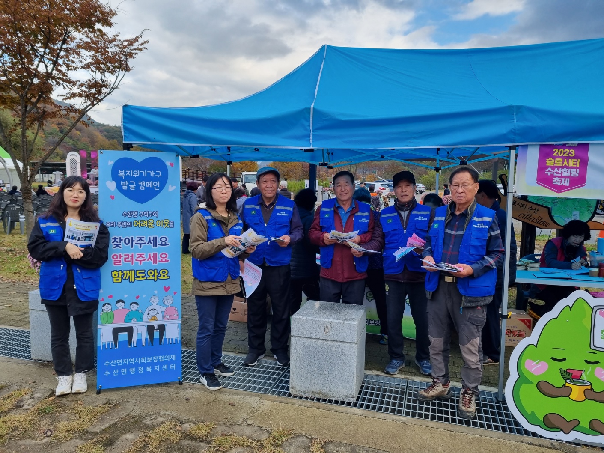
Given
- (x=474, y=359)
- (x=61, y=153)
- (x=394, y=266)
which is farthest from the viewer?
(x=61, y=153)

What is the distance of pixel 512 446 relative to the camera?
2715 mm

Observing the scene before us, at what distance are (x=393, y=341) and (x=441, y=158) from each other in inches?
118

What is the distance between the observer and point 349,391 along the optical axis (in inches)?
128

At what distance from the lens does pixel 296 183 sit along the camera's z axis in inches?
1329

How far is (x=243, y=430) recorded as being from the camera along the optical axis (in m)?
2.88

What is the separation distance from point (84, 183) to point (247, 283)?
1.64 m

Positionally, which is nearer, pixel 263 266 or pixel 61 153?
pixel 263 266

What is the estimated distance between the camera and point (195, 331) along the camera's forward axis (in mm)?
4953

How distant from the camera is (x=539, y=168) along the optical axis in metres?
3.03

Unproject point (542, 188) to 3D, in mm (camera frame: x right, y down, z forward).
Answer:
(1878, -296, 3061)

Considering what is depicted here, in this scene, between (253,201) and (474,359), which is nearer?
(474,359)

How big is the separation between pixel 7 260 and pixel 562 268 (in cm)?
1069

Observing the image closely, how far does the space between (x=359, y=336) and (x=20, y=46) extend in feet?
24.9

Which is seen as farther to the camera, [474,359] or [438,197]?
[438,197]

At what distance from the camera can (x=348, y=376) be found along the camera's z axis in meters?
3.24

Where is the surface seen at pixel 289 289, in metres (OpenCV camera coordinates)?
(-0.12, 0.63, 3.91)

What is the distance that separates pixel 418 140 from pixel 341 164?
11.7 feet

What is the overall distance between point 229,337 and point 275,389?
144 cm

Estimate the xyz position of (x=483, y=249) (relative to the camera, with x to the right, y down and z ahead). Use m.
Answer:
(1.36, 0.18, 2.94)

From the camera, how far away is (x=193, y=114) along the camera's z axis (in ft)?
11.3

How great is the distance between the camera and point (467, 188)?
115 inches

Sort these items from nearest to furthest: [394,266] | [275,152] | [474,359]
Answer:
[474,359] → [394,266] → [275,152]
